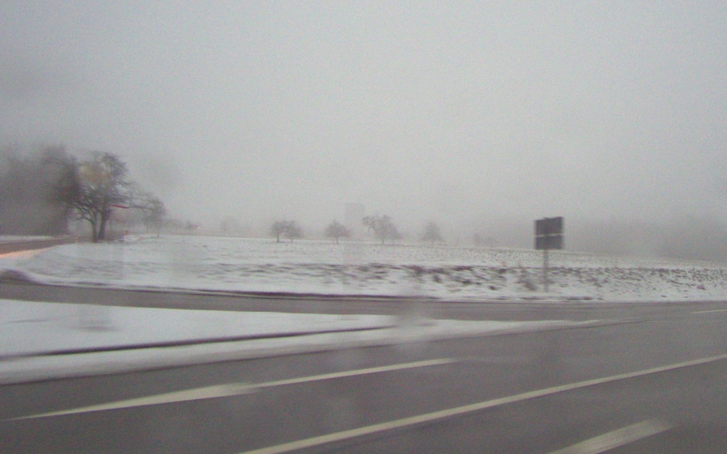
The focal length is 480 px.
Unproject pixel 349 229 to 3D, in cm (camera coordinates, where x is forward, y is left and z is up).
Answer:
(947, 26, -6)

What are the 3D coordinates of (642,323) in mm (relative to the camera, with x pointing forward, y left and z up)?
(10514, -6429, -2140)

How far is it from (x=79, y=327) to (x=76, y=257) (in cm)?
2018

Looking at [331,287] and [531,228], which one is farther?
[531,228]

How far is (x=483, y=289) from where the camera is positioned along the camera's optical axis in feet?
56.7

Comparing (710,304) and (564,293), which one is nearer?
(710,304)

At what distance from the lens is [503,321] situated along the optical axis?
1008cm

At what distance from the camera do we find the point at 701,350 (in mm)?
7479

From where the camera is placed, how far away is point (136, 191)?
1990 cm

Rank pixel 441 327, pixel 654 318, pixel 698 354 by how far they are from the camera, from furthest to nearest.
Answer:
pixel 654 318, pixel 441 327, pixel 698 354

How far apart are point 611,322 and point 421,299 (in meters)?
6.53

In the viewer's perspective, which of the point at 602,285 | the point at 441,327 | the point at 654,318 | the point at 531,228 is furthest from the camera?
the point at 602,285

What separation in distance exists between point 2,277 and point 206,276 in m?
7.43

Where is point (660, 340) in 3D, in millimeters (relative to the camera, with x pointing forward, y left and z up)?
(8244, -5396, -1988)

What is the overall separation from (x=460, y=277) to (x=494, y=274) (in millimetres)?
1903

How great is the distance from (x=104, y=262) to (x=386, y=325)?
18.3m

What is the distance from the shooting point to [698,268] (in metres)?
27.1

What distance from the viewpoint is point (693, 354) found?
7288 mm

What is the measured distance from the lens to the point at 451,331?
8976 mm

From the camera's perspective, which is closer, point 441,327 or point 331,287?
point 441,327

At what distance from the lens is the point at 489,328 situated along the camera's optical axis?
9390 mm

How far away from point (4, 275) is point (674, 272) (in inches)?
1275

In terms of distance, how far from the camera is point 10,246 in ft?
107
